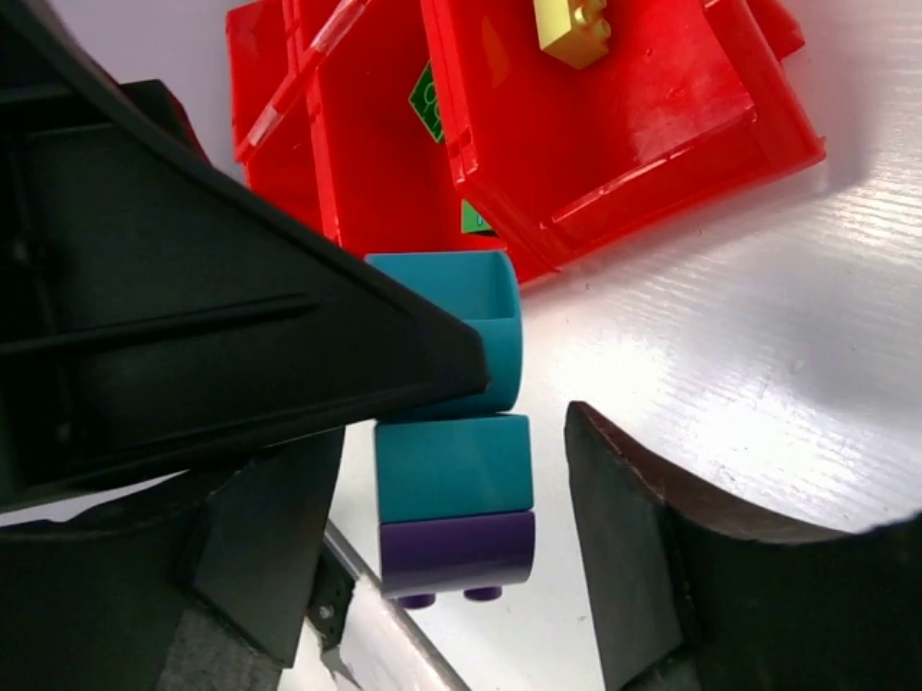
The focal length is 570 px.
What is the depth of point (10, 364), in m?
0.083
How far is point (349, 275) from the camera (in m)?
0.103
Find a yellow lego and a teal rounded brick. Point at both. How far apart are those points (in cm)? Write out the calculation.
Yellow lego: at (574, 32), depth ≈ 25.9 cm
Teal rounded brick: at (442, 468), depth ≈ 11.0 cm
Offset in the image plane ≈ 17.6 cm
Depth offset = 25.9 - 11.0 = 14.9 cm
Total distance = √(offset in the image plane² + depth offset²) = √(17.6² + 14.9²) = 23.1 cm
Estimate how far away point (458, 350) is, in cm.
10.9
